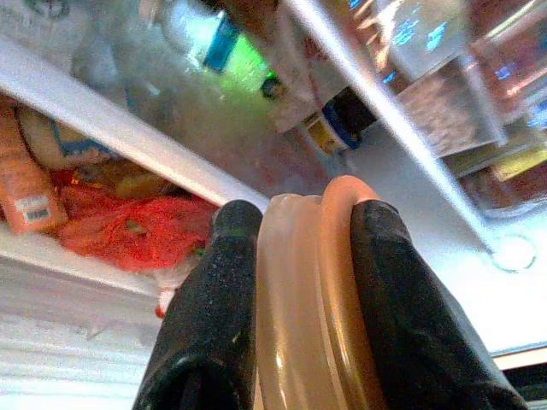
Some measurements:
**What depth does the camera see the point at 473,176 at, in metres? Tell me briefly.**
Estimated at 0.354 m.

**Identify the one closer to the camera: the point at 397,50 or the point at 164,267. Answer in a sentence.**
The point at 397,50 is in front.

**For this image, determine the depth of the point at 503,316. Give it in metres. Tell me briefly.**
Maybe 0.386 m.

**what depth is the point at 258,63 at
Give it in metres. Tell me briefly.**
Maybe 0.439 m.

